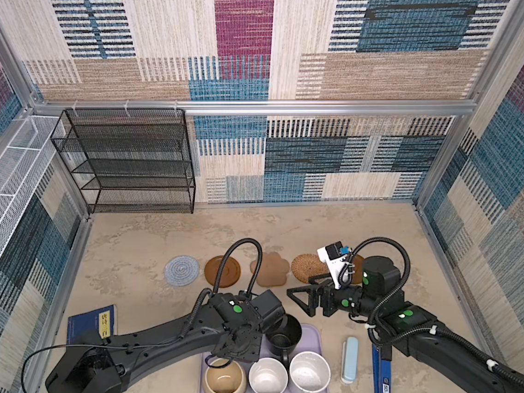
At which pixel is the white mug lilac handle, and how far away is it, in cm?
(268, 377), 83.6 cm
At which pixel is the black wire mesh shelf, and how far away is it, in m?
(122, 161), 1.121 m
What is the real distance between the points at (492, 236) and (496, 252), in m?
0.044
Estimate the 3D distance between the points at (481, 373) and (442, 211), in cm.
79.0
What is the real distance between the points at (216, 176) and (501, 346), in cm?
94.1
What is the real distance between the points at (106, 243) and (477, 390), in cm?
102.0
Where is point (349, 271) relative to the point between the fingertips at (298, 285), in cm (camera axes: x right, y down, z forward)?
9.0, -4.1, -8.7
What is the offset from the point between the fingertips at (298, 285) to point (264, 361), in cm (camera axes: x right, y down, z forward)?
-8.0, 17.2, -0.7
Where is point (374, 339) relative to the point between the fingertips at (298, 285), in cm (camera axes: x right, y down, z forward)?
10.6, 7.3, -18.0
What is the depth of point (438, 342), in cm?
55.0
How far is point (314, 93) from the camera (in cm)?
95.5
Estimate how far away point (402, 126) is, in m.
1.043
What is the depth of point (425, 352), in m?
0.566
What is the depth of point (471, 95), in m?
0.944
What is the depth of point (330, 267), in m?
0.728
